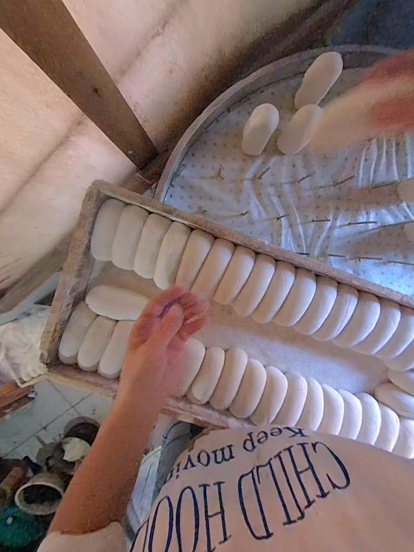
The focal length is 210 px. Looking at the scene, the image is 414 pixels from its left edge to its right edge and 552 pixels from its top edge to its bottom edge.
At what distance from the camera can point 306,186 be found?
1.376 ft

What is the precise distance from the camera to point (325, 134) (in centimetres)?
39.0

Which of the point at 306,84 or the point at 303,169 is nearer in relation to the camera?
the point at 306,84

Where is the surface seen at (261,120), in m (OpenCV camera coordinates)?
(0.083, -0.238, 0.328)

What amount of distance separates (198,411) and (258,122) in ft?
1.51

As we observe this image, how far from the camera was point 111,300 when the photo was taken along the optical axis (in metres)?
0.35

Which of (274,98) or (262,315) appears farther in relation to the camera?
(274,98)

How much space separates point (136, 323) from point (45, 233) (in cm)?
32.5

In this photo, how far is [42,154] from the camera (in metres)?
0.31

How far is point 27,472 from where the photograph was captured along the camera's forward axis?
1.34 m

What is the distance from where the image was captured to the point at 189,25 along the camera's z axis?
1.025 ft

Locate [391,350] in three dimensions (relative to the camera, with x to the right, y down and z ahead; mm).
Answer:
(308, 124, 356)

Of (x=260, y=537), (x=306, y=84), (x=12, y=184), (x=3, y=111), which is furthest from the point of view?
(x=306, y=84)

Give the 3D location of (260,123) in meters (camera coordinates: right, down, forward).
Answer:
(0.082, -0.236, 0.331)

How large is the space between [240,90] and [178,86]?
110 mm

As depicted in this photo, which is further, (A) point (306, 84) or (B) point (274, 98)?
(B) point (274, 98)

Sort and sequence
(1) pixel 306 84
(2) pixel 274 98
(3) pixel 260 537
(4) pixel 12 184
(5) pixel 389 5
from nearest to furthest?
1. (3) pixel 260 537
2. (4) pixel 12 184
3. (1) pixel 306 84
4. (2) pixel 274 98
5. (5) pixel 389 5

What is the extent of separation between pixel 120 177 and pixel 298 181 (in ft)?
1.17

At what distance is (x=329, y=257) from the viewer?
1.395 feet

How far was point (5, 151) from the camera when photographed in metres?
0.27

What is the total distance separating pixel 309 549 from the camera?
0.16 meters

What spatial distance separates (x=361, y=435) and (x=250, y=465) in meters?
0.24

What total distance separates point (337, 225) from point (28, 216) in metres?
0.58
